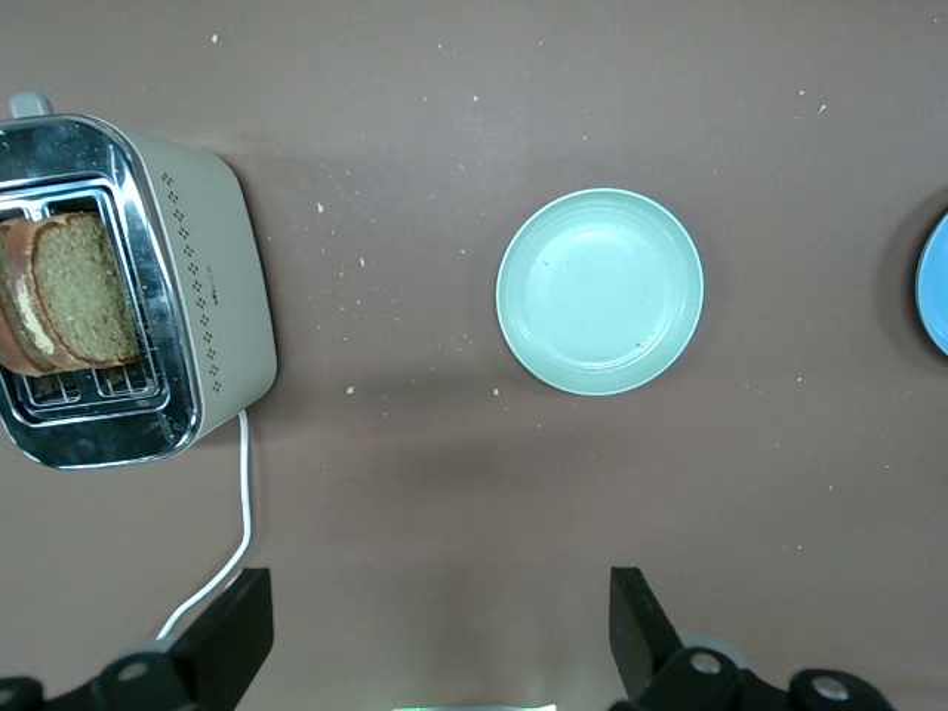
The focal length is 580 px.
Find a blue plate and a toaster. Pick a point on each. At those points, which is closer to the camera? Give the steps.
Blue plate: pixel (600, 280), depth ≈ 56.4 cm
Toaster: pixel (166, 199), depth ≈ 41.0 cm
Compare the depths: 41.0 < 56.4
Closer: toaster
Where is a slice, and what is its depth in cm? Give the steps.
Position in the image: (64, 282)
Edge pixels: (48, 218), (86, 368)
Size in pixels = √((86 − 48)² + (368 − 218)²) = 155 px
Physical size ≈ 9.9 cm
Depth = focal length × physical size / size in pixels = 580 × 9.9 / 155 = 37.0 cm
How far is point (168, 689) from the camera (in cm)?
9.7
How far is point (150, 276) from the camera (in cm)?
39.5
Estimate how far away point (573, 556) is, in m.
0.634
